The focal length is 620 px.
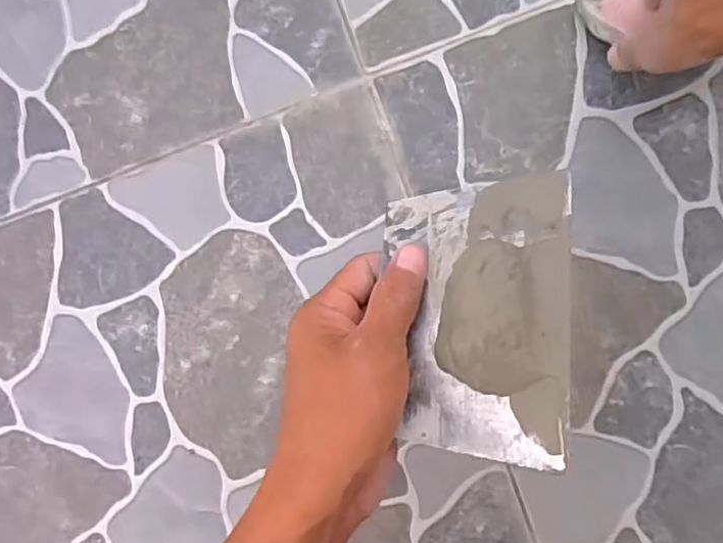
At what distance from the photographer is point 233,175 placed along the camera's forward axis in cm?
45.1

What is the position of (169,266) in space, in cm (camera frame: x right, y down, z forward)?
(-14.1, -0.4, 45.0)

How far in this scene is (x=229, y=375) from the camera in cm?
44.1

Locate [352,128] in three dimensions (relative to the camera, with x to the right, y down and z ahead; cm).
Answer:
(-0.6, -10.2, 44.2)

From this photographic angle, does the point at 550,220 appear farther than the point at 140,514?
No

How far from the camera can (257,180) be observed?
1.472 feet

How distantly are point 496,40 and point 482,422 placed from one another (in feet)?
0.92

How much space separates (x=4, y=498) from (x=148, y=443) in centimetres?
11.6

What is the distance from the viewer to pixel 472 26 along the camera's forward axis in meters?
0.44

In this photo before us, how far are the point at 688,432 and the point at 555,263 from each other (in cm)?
19.6

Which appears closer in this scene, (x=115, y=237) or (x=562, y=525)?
(x=562, y=525)

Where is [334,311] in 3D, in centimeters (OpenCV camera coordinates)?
(-1.3, 2.0, 30.3)

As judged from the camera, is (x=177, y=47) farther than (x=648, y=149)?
Yes

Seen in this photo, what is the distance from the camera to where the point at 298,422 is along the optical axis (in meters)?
0.27

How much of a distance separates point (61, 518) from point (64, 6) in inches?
15.10

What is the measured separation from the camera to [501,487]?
41.6 centimetres

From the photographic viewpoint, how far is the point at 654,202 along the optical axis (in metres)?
0.41

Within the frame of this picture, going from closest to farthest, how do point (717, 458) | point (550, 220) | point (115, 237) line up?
point (550, 220) < point (717, 458) < point (115, 237)

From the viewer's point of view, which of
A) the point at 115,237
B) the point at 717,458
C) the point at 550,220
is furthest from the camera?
the point at 115,237

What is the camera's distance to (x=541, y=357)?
0.914 ft

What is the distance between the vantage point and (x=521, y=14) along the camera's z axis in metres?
0.43

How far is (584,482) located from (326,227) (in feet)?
0.80

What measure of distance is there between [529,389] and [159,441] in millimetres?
283
